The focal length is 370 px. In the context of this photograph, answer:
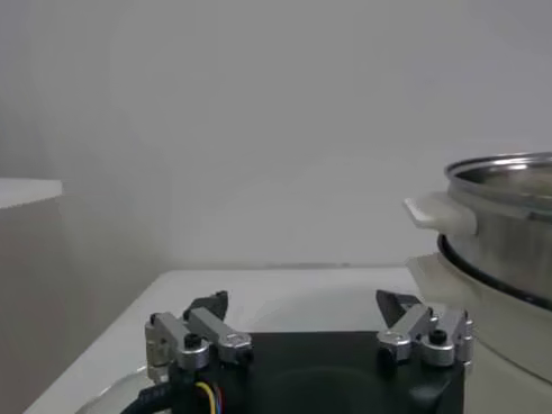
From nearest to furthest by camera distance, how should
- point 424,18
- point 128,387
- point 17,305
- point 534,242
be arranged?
point 534,242 < point 128,387 < point 424,18 < point 17,305

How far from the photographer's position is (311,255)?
68.9 centimetres

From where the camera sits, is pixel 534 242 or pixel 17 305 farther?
pixel 17 305

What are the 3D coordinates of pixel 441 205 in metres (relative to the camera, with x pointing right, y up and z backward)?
(0.136, 0.001, -0.299)

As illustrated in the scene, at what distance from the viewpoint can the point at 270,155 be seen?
649mm

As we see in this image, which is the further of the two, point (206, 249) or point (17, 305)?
point (17, 305)

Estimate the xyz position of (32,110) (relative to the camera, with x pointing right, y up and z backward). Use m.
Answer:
(-0.440, 0.173, -0.672)

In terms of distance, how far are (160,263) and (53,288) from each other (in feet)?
0.800

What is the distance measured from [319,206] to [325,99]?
18.4cm

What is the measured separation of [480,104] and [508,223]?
1.422ft

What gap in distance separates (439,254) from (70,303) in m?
0.743

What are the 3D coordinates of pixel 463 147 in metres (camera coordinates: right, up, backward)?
(0.316, 0.099, -0.612)

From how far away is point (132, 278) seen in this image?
742 mm

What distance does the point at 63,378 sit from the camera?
419 mm

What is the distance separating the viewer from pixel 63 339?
2.617ft

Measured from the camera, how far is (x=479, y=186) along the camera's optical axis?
259 millimetres

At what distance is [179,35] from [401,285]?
0.550 metres

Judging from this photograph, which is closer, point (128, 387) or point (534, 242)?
point (534, 242)

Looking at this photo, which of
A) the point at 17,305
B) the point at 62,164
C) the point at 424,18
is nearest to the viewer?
the point at 424,18

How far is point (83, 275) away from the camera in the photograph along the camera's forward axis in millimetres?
750

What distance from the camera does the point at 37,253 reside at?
748 mm

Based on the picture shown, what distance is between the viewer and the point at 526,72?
573 mm

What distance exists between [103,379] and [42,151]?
47.1cm
